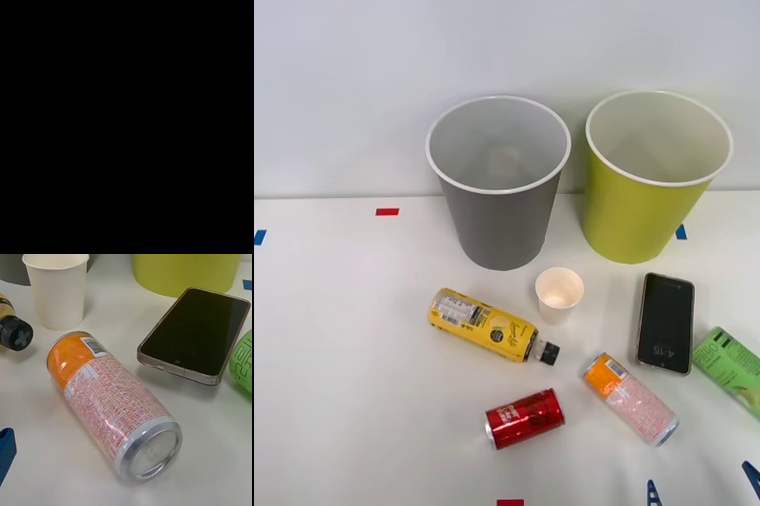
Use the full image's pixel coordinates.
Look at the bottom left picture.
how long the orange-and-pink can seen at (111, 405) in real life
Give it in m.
0.138

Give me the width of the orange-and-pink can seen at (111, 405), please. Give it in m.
0.053

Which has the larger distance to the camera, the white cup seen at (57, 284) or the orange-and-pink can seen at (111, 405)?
white cup

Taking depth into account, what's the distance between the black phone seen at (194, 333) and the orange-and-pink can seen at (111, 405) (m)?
0.133

